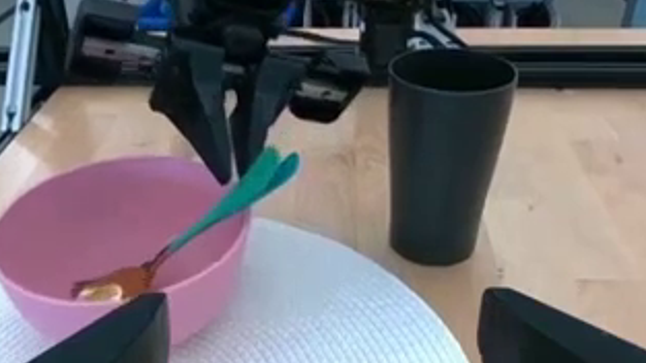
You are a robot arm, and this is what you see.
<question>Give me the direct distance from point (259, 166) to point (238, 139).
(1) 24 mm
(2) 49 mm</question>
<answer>(1) 24 mm</answer>
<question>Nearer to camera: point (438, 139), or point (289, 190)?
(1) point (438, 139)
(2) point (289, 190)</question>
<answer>(1) point (438, 139)</answer>
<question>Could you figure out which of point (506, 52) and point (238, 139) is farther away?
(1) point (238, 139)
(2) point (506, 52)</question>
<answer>(2) point (506, 52)</answer>
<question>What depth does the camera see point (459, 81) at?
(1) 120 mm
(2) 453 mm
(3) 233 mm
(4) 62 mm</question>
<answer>(2) 453 mm</answer>
